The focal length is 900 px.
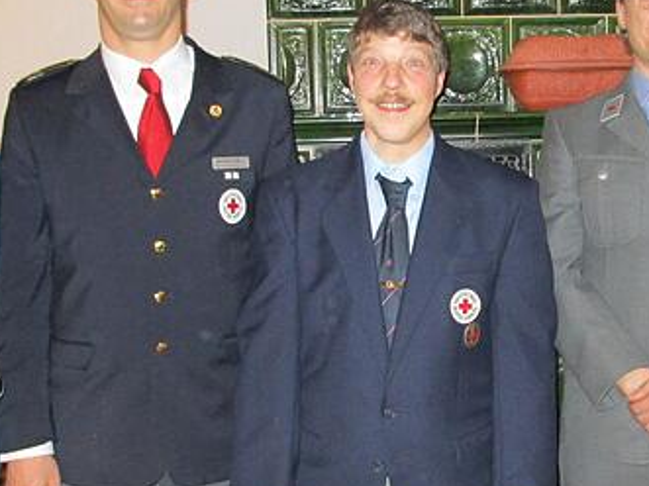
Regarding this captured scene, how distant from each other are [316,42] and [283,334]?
152 cm

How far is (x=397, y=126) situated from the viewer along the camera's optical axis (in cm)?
156

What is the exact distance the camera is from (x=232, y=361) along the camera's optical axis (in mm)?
1760

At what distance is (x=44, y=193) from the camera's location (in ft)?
5.71

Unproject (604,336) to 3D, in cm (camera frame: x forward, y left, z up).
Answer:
(174, -55, -18)

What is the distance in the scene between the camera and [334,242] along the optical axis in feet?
5.21

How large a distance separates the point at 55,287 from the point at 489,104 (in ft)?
5.41

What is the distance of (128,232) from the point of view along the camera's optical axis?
5.65 feet

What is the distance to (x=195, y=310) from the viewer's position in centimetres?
173

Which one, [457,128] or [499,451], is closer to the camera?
[499,451]

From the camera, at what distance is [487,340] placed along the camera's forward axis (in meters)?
1.60

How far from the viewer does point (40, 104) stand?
177cm

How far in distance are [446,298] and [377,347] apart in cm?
14

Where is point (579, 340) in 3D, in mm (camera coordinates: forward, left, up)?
(1767, -509, -194)

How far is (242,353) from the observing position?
1667mm

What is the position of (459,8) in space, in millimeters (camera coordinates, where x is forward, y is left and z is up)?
(2887, -443, 769)

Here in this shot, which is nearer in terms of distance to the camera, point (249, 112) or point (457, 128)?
point (249, 112)

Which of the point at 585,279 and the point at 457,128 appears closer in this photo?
the point at 585,279

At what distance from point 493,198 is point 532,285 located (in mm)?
169

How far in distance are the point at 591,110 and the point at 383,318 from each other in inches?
27.1

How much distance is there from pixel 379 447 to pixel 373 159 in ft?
1.66
